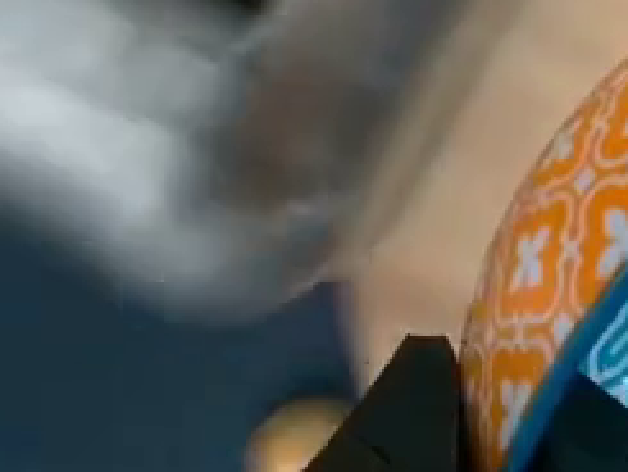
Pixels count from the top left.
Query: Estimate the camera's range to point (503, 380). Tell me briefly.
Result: Approximately 8.1 cm.
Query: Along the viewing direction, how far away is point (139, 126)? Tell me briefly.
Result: It's about 18.6 cm away.
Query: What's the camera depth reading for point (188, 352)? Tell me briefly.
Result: I'd say 37.7 cm.
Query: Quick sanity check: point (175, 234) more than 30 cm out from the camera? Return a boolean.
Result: false
